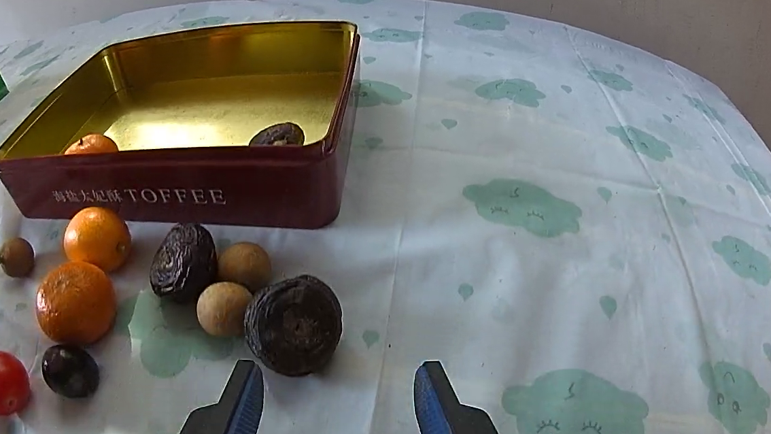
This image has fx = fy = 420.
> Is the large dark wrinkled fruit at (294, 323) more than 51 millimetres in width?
no
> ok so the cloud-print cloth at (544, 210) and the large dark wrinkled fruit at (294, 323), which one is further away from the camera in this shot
the cloud-print cloth
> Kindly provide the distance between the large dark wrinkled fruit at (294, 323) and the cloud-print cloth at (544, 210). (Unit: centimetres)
around 16.1 centimetres
